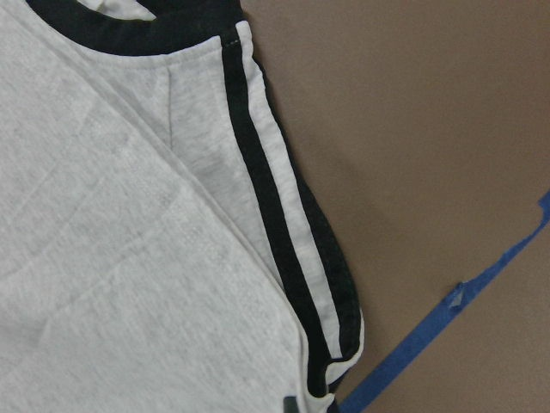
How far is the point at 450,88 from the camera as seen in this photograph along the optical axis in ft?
0.643

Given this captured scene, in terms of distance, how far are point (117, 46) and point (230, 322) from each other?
0.161 m

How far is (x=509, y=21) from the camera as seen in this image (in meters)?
0.194

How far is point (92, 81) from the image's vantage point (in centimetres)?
22.1

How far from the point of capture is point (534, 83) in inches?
7.51

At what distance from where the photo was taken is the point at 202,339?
0.199 meters

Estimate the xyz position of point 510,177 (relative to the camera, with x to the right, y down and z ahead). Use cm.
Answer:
(11.2, -1.3, 19.0)

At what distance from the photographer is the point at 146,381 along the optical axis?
204mm

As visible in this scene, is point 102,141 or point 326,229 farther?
point 102,141

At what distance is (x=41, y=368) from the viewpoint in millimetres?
216

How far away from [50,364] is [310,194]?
6.63 inches

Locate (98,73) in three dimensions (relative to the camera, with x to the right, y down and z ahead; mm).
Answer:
(-99, -73, 221)

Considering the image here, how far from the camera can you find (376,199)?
0.648 feet

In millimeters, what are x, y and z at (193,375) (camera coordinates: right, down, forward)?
(-41, 85, 198)

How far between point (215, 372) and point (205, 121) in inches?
5.02

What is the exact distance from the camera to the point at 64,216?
0.219 m

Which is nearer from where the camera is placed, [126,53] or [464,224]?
[464,224]

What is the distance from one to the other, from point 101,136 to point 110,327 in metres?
0.103

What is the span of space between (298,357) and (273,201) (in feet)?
0.247
